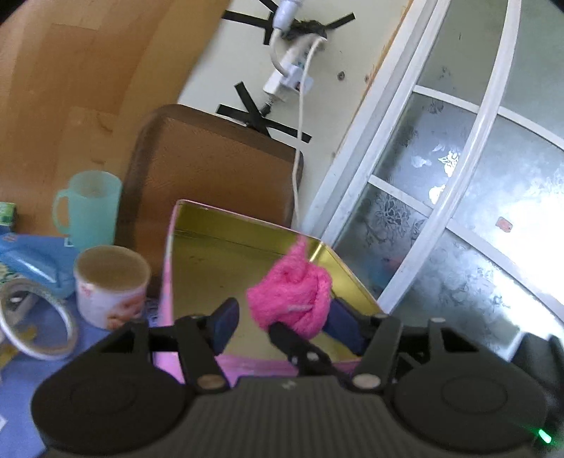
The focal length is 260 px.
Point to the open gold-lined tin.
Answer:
(226, 254)

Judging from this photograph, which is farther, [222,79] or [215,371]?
[222,79]

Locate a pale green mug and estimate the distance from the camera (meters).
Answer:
[90,208], 0.257 meters

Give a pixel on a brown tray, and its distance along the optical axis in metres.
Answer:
[212, 166], 0.410 metres

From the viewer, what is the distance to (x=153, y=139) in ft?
1.093

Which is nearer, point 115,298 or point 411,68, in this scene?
point 115,298

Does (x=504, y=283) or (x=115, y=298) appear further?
(x=504, y=283)

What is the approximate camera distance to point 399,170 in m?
0.548

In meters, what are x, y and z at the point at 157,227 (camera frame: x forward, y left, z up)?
(0.394, 0.218, 0.014)

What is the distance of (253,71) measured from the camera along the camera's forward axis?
15.22 inches

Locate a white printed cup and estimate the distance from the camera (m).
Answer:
(113, 285), 0.196 m

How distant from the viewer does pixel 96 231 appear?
0.277 meters

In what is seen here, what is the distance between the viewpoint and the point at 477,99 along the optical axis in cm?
38.8

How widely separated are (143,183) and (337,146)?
1.478 feet

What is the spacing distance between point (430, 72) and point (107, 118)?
681mm

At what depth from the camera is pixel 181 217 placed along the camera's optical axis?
39.2 centimetres

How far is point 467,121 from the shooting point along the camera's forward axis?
1.355 feet

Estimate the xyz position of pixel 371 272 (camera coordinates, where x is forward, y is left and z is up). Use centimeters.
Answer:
(58.0, -19.2, -8.7)

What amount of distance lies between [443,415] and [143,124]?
1.411ft

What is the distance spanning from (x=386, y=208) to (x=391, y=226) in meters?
0.046

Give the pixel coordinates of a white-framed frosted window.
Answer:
(441, 197)

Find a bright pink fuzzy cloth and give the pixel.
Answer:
[293, 292]

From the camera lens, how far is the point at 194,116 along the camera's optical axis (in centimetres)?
36.1
